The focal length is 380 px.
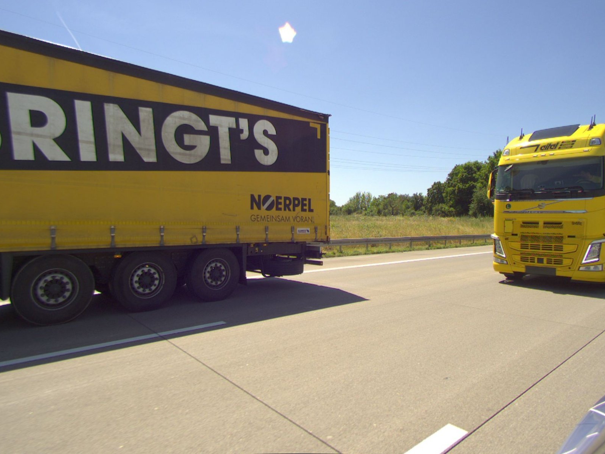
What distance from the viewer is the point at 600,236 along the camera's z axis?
27.0 ft

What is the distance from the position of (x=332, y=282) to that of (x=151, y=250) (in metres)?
4.41

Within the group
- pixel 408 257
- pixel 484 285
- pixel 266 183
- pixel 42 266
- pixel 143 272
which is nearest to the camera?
pixel 42 266

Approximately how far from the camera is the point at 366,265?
12843 mm

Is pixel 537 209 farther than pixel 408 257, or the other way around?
pixel 408 257

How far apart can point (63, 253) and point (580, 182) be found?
1041cm

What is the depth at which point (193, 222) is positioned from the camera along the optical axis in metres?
6.73

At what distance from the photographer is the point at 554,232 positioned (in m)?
8.87

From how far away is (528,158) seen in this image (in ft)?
30.5

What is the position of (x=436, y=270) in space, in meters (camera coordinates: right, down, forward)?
(4.18, 1.29, 11.70)

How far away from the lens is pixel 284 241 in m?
8.88

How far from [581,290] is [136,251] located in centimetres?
929

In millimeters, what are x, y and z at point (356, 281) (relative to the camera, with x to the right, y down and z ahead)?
(1351, 1311, 9367)

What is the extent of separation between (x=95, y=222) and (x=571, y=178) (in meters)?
11.5

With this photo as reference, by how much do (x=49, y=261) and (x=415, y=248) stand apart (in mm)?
18547

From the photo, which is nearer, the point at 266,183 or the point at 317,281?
the point at 266,183

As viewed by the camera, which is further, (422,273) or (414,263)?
(414,263)

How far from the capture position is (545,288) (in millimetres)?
8542

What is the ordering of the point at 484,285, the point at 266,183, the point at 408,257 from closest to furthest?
the point at 266,183 → the point at 484,285 → the point at 408,257

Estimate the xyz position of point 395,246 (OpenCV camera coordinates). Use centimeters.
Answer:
(508, 104, 2060)

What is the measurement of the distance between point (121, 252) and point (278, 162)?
11.6 ft

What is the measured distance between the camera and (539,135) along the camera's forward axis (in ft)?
30.9

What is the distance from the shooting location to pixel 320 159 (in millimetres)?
8787
